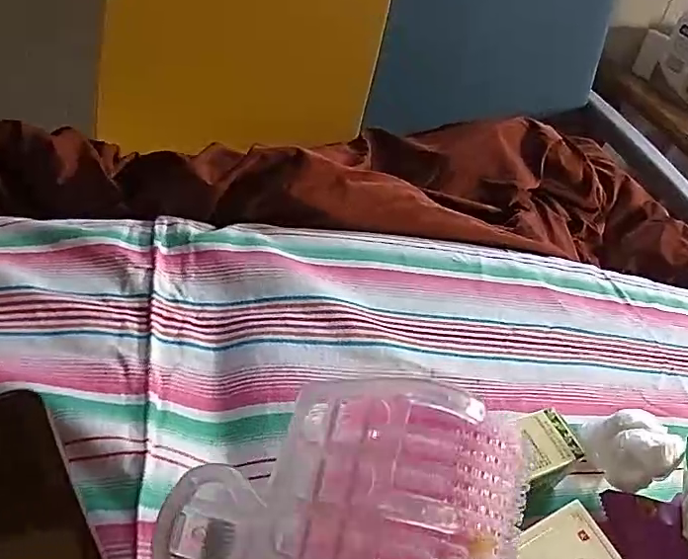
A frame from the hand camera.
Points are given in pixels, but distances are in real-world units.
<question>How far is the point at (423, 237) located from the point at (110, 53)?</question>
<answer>56.2 cm</answer>
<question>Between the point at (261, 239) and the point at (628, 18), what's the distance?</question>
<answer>122.9 cm</answer>
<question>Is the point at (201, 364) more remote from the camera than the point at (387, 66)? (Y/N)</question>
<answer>N</answer>
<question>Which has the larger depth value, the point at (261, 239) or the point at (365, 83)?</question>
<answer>the point at (365, 83)</answer>
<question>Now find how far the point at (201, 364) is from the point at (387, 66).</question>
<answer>67.7 cm</answer>
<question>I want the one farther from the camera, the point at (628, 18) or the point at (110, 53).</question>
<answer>the point at (628, 18)</answer>
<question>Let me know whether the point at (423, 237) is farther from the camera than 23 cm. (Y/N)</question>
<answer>Y</answer>
